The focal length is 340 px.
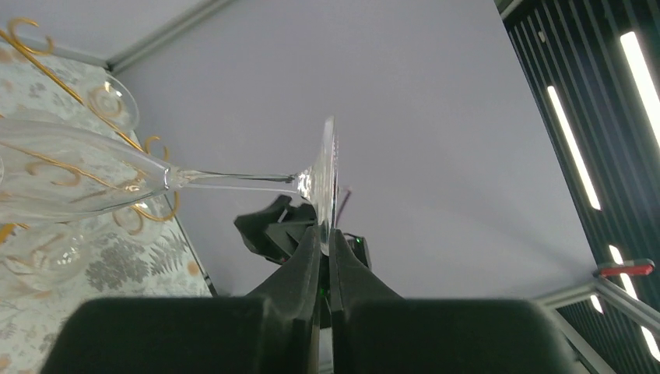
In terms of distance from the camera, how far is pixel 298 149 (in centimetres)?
88.4

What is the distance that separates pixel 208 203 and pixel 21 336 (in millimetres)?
508

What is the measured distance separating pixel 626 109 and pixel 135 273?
110.27 inches

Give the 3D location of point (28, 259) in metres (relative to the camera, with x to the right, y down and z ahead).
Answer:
(-0.494, 0.113, 0.538)

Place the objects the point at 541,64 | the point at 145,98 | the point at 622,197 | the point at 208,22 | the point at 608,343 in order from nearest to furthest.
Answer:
the point at 208,22 → the point at 145,98 → the point at 622,197 → the point at 541,64 → the point at 608,343

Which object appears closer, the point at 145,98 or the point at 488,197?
the point at 488,197

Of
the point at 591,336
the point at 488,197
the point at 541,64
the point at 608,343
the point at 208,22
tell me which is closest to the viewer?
the point at 488,197

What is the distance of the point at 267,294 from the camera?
7.8 cm

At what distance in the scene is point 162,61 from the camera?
918 millimetres

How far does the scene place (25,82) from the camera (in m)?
0.66

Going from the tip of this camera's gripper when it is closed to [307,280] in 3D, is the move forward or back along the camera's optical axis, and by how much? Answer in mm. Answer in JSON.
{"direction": "back", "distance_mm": 63}

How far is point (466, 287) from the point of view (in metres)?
0.85

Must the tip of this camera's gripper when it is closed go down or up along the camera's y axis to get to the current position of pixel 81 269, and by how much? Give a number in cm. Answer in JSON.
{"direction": "down", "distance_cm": 12.6}

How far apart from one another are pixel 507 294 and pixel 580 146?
253.5 centimetres

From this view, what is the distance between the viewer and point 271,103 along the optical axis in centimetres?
88.0

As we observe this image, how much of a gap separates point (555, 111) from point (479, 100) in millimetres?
2620

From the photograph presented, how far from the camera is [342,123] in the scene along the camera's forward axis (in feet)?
2.78

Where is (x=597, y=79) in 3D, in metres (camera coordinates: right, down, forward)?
(1.819, -0.757, 2.265)

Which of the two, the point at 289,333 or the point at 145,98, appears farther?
the point at 145,98

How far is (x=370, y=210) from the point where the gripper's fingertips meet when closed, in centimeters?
72.4

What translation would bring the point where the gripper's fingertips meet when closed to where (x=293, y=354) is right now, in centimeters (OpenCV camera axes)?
(-0.4, 0.7, -9.6)

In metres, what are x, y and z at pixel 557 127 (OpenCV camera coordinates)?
(1.923, -0.537, 2.820)

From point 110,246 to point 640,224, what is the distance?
3.20 m

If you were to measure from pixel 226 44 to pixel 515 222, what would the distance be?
861mm

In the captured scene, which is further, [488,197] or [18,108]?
[488,197]

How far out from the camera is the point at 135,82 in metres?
0.94

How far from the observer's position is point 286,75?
2.825 ft
